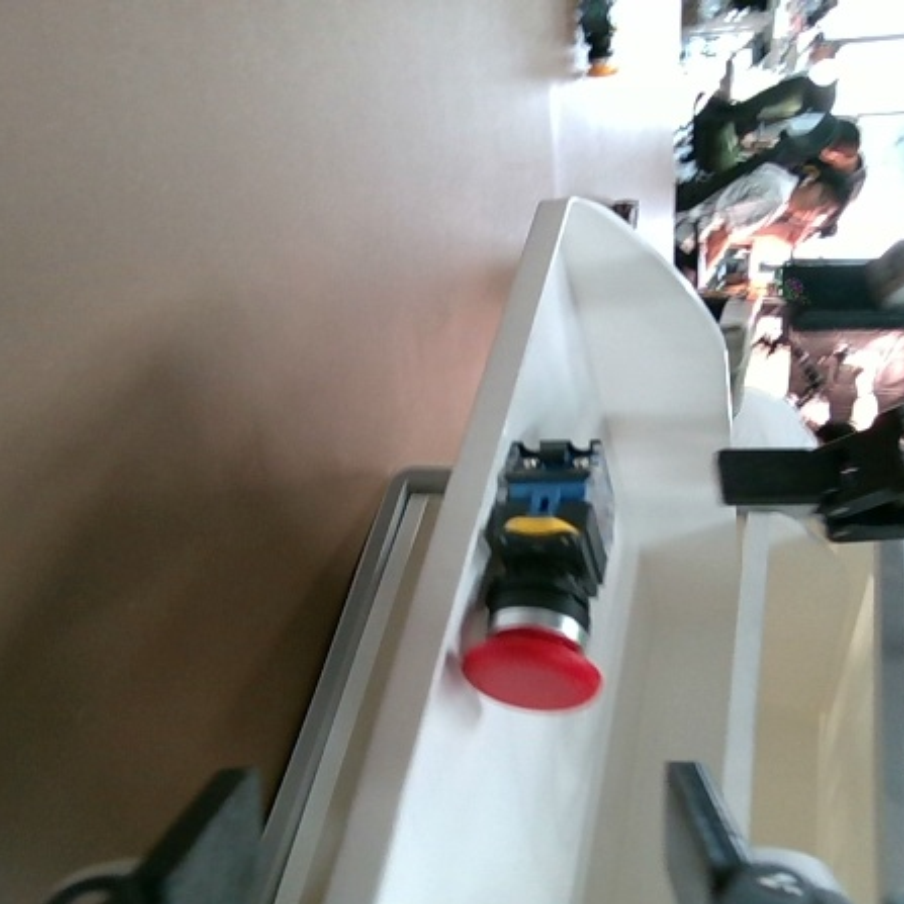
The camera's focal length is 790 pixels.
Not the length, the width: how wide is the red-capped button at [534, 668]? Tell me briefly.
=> Around 3.8 cm across.
